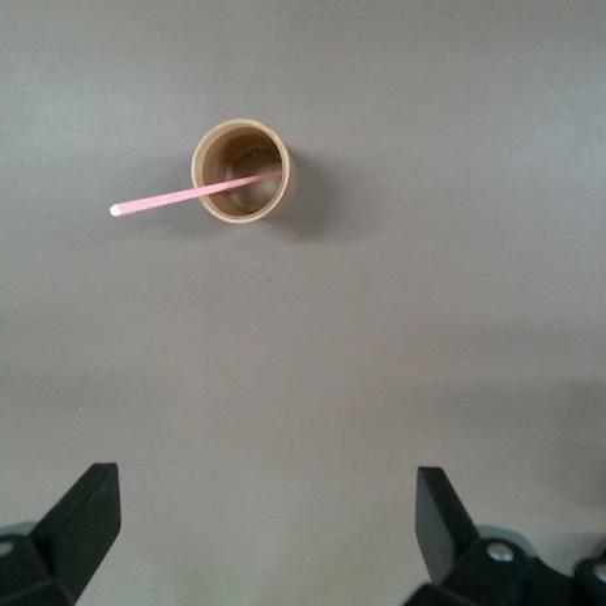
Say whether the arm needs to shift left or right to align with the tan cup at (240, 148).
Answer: left
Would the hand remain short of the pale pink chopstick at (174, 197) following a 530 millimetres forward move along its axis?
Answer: no
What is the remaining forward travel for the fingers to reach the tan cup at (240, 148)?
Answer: approximately 0.336 metres
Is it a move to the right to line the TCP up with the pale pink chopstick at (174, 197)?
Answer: no
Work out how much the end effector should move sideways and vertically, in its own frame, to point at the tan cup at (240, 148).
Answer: left 0.048 metres, then up 0.161 metres
